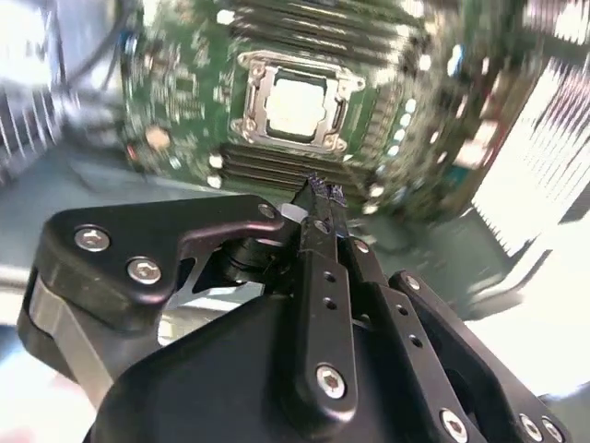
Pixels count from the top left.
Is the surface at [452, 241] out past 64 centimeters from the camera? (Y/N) N
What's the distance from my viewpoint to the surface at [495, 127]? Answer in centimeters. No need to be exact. 29 centimeters
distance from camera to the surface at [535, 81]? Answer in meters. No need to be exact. 0.26 meters
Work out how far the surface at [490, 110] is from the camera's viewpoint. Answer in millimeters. 289 millimeters
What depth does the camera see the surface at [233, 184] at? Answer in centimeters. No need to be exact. 35 centimeters
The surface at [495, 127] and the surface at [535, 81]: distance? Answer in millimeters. 40 millimeters
